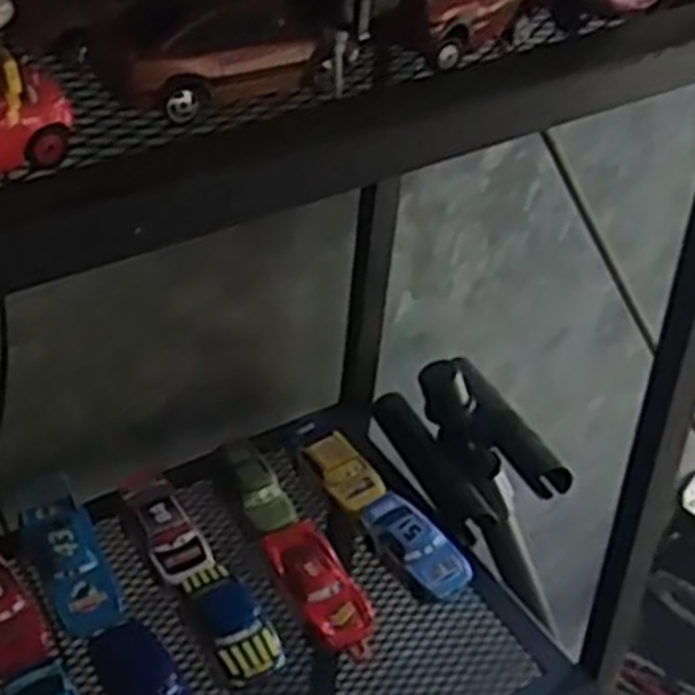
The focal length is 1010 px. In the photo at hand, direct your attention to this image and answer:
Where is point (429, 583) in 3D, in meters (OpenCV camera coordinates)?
(0.046, 0.131, 0.558)

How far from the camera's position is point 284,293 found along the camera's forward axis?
0.644m

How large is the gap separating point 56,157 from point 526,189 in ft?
1.649

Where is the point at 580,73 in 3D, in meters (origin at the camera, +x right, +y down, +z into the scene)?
(0.072, -0.085, 0.319)

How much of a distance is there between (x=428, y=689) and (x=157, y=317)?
268mm

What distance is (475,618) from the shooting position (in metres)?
0.563

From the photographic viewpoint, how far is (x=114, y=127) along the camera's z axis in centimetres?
25.7

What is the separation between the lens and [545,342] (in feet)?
2.749

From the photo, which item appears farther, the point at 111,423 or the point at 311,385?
the point at 311,385

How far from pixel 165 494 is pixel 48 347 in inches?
4.22

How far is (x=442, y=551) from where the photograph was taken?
567 mm

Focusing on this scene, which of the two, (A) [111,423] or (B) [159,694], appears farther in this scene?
(A) [111,423]

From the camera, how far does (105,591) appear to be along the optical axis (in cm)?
53.7

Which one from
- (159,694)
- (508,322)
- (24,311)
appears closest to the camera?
(159,694)

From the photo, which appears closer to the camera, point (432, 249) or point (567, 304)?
point (432, 249)

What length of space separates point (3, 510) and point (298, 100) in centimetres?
40.6

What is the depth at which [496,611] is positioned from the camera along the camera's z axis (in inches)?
22.15

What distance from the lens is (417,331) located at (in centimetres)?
73.1

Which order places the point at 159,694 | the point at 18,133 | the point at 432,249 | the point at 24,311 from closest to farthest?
the point at 18,133 → the point at 159,694 → the point at 24,311 → the point at 432,249

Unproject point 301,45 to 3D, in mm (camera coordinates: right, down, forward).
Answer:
(-12, -78, 263)

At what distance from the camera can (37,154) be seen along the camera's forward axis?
0.761 ft

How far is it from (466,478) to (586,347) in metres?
0.289

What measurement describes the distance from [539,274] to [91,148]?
0.555m
